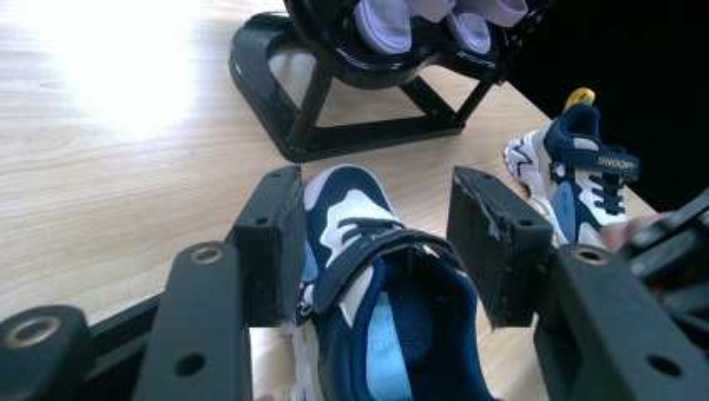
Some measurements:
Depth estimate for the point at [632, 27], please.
94.0 cm.

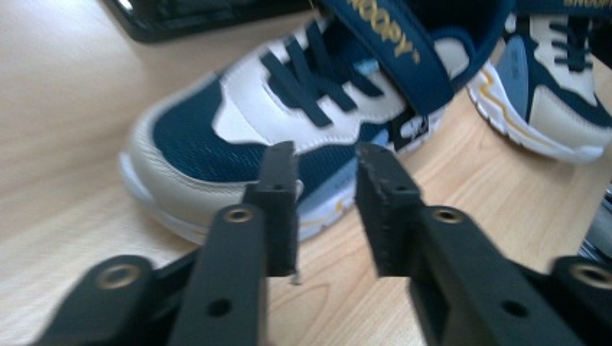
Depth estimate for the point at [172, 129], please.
12.3 cm.

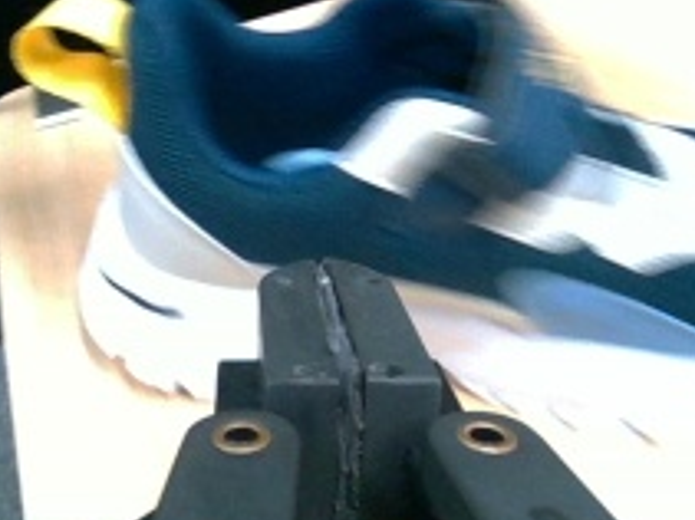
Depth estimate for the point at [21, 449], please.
19.7 cm.

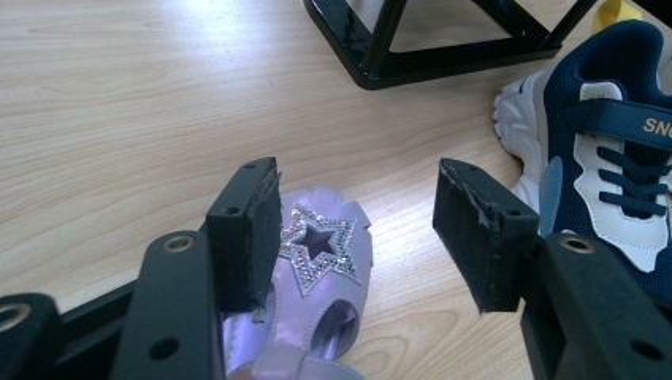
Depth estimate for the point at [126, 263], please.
18.1 cm.

